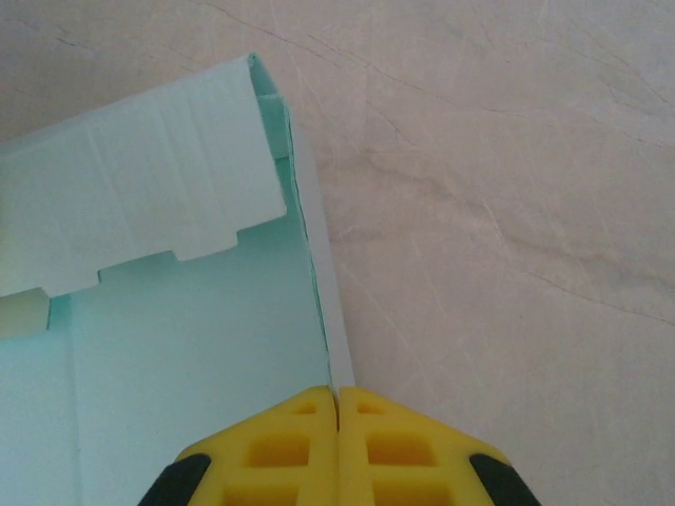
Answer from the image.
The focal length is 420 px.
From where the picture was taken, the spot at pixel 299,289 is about 15.0 cm away.
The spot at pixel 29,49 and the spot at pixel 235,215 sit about 14.4 cm from each other.
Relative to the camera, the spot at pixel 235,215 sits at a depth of 10.4 cm.
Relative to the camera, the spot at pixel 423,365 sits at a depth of 15.5 cm.
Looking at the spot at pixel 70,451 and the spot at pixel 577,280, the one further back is the spot at pixel 577,280.
